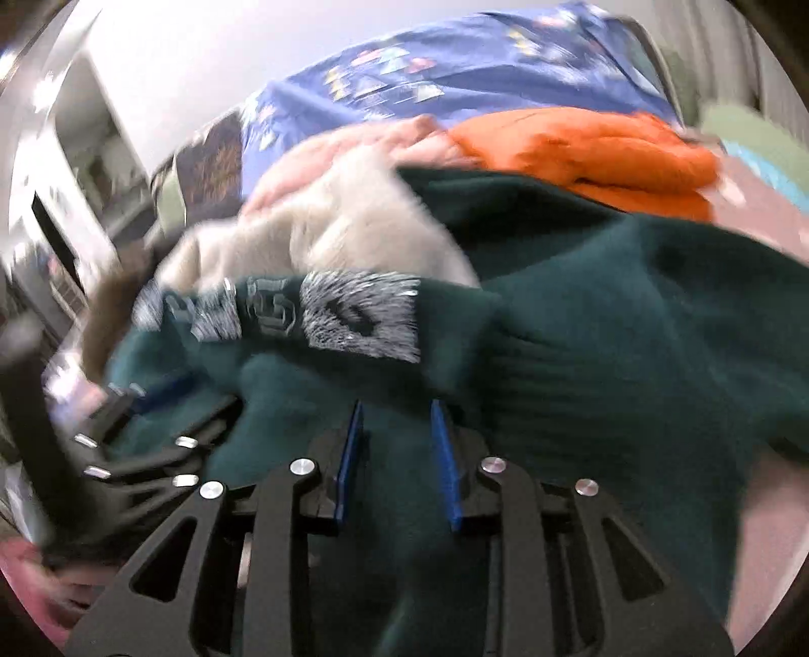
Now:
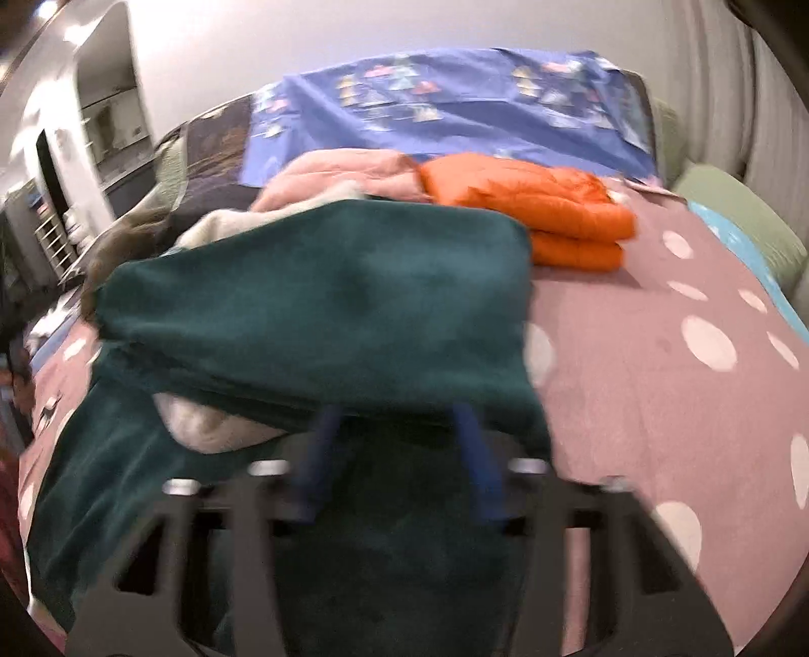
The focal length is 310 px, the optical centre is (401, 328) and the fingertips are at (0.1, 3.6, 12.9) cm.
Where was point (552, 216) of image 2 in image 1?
[638, 162]
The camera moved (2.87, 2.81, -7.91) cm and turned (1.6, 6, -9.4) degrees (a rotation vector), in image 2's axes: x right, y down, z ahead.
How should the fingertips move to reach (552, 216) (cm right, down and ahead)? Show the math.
In image 1: (638, 162)
Lens distortion: too large to triangulate
Estimated depth ≈ 25.7 cm
Right of the camera ≈ 14.4 cm
Down from the camera ≈ -10.8 cm
Offset = (right, down, depth) − fingertips = (14.4, -10.8, 25.7) − (0.1, 3.6, 12.9) = (14.3, -14.4, 12.8) cm
Is that point where the fingertips would close? no
